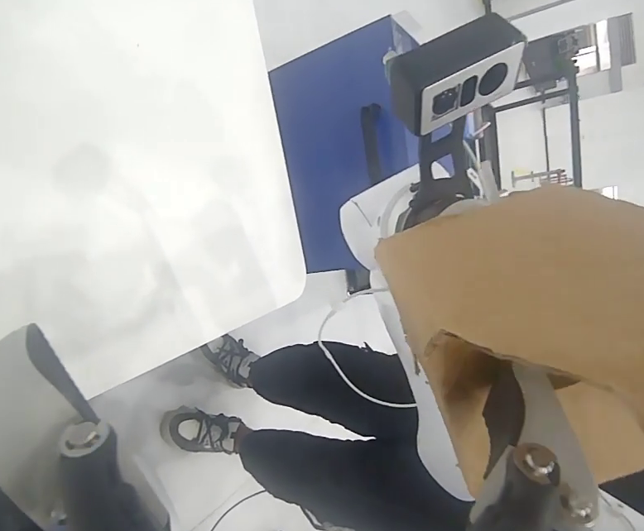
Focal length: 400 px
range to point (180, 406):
118.9 cm
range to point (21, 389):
7.3 cm
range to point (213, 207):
52.0 cm
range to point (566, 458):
8.4 cm
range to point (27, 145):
34.4 cm
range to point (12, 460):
6.7 cm
